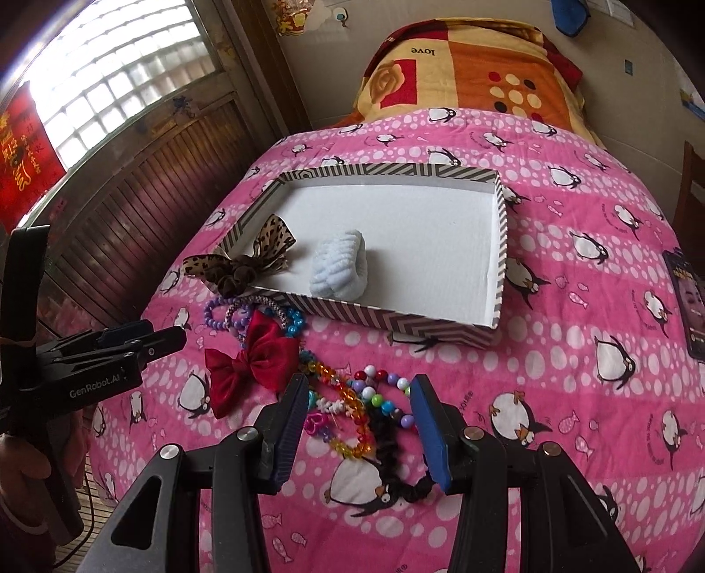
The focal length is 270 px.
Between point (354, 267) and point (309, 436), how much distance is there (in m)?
0.14

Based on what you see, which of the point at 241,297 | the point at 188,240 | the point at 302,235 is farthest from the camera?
the point at 188,240

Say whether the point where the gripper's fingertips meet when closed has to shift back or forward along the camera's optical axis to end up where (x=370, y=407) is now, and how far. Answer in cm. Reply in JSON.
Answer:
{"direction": "forward", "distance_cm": 5.9}

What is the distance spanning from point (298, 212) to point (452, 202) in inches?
8.40

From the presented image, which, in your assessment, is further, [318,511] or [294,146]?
[294,146]

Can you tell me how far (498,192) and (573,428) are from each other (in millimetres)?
254

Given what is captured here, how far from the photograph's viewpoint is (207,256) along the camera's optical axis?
0.29 meters

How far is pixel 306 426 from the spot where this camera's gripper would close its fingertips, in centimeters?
9.4

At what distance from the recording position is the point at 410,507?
0.491 ft

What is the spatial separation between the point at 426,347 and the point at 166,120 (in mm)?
669

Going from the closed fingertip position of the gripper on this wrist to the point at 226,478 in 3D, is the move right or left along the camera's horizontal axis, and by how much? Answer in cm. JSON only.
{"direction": "left", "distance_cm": 3.5}

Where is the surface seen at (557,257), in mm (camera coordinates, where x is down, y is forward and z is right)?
(-59, 226, 215)

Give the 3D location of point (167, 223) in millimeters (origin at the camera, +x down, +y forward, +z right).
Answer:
(-203, 485, -424)

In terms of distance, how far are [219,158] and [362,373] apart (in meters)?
0.68

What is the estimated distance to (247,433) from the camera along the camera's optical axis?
75 millimetres

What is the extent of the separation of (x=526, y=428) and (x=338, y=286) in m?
0.19

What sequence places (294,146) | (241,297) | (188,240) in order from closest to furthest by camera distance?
(241,297) < (294,146) < (188,240)

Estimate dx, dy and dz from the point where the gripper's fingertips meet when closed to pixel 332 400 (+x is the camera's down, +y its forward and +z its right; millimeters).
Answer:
(33, 79, -19)

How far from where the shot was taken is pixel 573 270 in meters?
0.21

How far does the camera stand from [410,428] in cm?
16.9

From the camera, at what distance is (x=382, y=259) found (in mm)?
278

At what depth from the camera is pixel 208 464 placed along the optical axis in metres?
0.06

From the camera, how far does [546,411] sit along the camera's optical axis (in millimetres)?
158

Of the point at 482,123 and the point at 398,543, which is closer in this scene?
the point at 398,543

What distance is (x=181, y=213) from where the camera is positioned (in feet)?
1.69

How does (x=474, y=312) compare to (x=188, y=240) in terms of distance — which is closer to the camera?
(x=474, y=312)

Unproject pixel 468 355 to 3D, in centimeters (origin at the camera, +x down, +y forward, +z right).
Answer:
(3.4, 20.2, 9.0)
